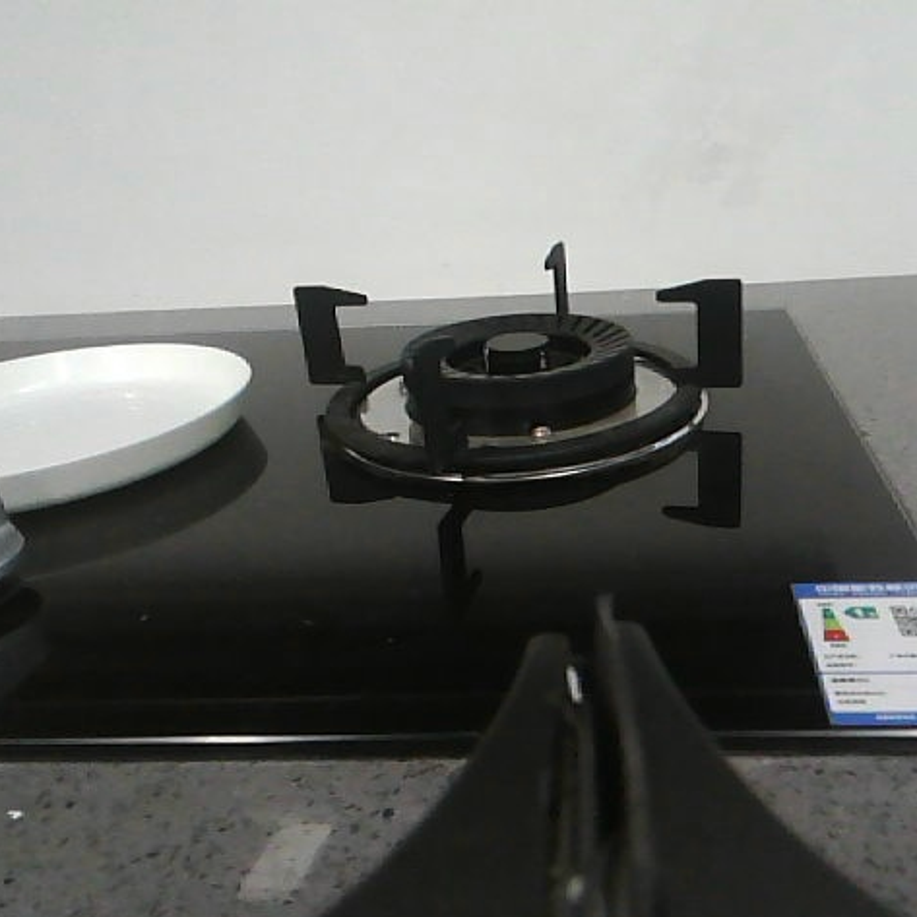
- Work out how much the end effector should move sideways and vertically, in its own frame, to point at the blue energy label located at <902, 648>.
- It's 85 mm to the right and 69 mm down.
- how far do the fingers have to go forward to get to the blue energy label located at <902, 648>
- Still 118 mm.
